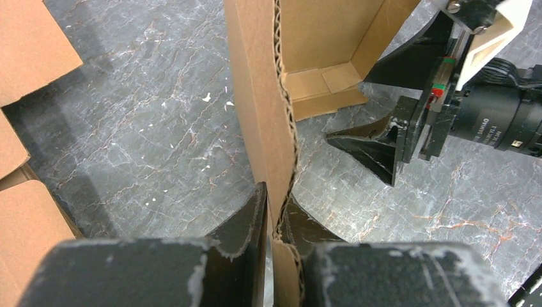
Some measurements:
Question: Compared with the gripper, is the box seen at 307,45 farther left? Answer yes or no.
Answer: no

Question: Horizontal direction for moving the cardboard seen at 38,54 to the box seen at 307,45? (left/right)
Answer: right

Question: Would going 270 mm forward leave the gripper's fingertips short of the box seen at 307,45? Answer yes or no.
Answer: no

